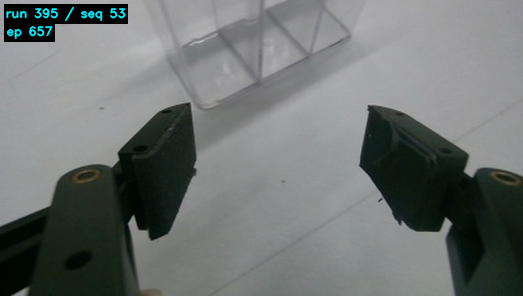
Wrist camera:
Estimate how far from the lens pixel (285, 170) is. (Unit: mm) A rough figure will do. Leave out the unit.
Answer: 153
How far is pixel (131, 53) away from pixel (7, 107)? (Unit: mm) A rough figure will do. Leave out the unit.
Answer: 81
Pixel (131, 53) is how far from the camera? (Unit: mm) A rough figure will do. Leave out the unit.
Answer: 187
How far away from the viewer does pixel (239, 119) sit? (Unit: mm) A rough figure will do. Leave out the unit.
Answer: 166
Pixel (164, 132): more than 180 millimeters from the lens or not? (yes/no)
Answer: No.
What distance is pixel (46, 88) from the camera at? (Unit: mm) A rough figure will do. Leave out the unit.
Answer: 172
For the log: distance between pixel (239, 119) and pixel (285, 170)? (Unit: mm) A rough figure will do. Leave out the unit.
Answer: 43
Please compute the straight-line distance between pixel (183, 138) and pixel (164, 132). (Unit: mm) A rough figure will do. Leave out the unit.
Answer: 13
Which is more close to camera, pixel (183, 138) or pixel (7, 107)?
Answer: pixel (183, 138)
